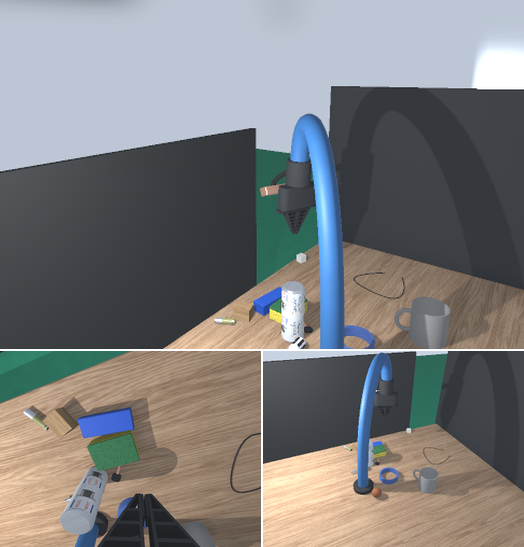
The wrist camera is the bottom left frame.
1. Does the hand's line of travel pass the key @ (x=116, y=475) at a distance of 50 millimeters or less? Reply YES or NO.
NO
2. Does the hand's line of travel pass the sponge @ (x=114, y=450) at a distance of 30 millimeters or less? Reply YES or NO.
NO
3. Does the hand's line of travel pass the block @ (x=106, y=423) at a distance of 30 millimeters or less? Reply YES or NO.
NO
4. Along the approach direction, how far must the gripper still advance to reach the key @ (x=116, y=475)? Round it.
0.19 meters more.
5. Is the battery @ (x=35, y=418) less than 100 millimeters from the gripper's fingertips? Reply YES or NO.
NO
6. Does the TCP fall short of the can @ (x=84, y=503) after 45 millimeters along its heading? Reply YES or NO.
YES
